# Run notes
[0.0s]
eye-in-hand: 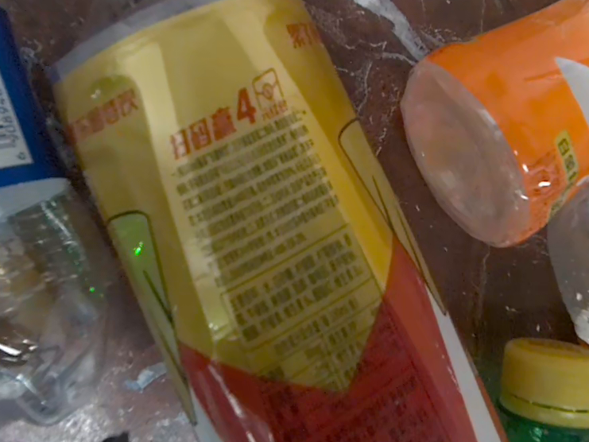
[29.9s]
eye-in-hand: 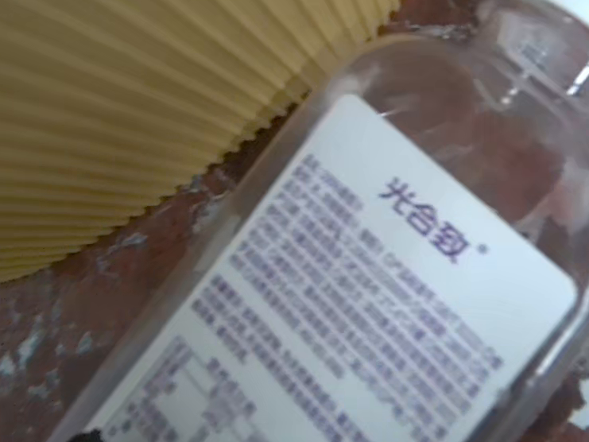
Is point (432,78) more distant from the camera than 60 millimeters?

yep

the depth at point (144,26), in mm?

approximately 88 millimeters

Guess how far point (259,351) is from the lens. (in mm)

approximately 102 millimeters

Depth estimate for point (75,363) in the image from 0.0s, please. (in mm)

approximately 123 millimeters

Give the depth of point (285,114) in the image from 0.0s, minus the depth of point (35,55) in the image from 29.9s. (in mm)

32 millimeters

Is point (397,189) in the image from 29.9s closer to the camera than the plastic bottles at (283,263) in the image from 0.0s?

yep

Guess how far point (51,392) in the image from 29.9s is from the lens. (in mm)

approximately 164 millimeters

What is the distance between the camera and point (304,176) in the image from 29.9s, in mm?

approximately 100 millimeters

